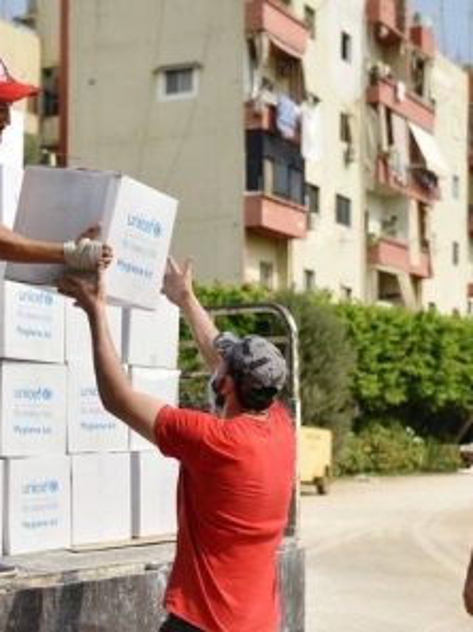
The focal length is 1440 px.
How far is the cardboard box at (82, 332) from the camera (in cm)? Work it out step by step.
Edges: (72, 299), (72, 362)
Real size ≈ 24.9 cm
Apparent size = 362 − 299 = 63 px
Distance = focal length × real size ÷ apparent size = 1440 × 24.9 ÷ 63 = 569.1 cm
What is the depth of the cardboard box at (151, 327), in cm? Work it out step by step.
Edges: (161, 295), (161, 367)
Real size ≈ 31.5 cm
Apparent size = 367 − 295 = 72 px
Distance = focal length × real size ÷ apparent size = 1440 × 31.5 ÷ 72 = 630.0 cm
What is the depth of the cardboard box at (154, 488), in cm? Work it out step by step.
Edges: (153, 449), (153, 537)
Real size ≈ 37.9 cm
Apparent size = 537 − 449 = 88 px
Distance = focal length × real size ÷ apparent size = 1440 × 37.9 ÷ 88 = 620.2 cm
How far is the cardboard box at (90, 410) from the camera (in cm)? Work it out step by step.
Edges: (90, 363), (90, 452)
Real size ≈ 35.6 cm
Apparent size = 452 − 363 = 89 px
Distance = focal length × real size ÷ apparent size = 1440 × 35.6 ÷ 89 = 576.0 cm
